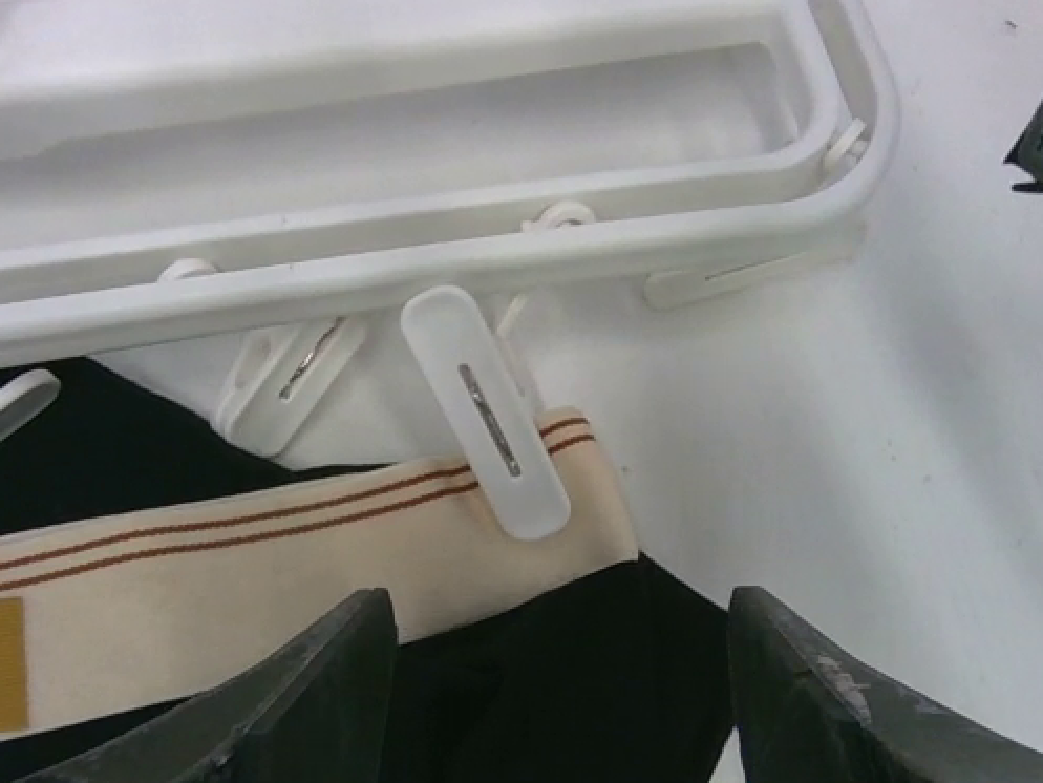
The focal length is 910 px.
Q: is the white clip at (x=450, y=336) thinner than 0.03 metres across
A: yes
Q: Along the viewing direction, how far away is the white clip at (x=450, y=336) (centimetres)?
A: approximately 16.8 centimetres
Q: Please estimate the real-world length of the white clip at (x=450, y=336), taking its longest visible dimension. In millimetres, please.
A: approximately 54 millimetres
